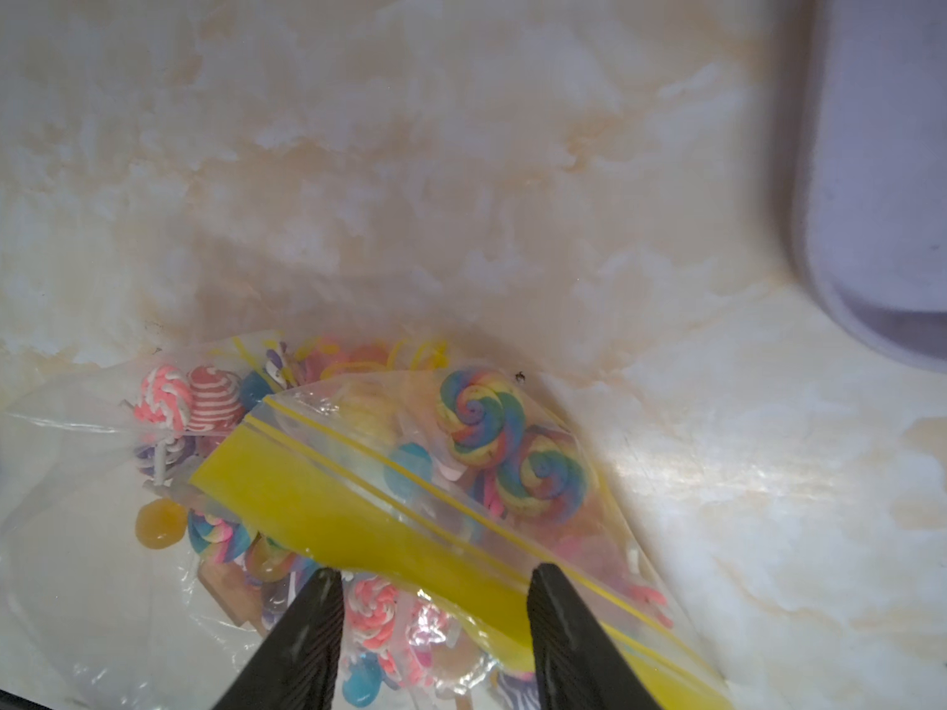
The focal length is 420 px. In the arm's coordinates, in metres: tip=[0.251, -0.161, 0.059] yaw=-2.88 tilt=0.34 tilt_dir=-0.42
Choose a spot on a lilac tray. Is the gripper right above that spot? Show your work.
Lilac tray: at (907, 200)
Spot straight below the gripper: (466, 480)
Error right in the image ≈ 0.097 m
Error up in the image ≈ 0.081 m
Image right, in the arm's axes = (cos(yaw), sin(yaw)) = (cos(-2.88), sin(-2.88)) = (-0.966, -0.259)
Image up, in the arm's axes = (-sin(yaw), cos(yaw)) = (0.259, -0.966)
Move = error right × image right + error up × image up = 0.097 × (-0.966, -0.259) + 0.081 × (0.259, -0.966) = (-0.073, -0.103) m
New position = tip + move = (0.251, -0.161) + (-0.073, -0.103) = (0.178, -0.264) m
Distance to move = √((-0.073)² + (-0.103)²) = 0.126 m
Lined up (within 0.02 m)? 0.126 ≥ 0.02, so no
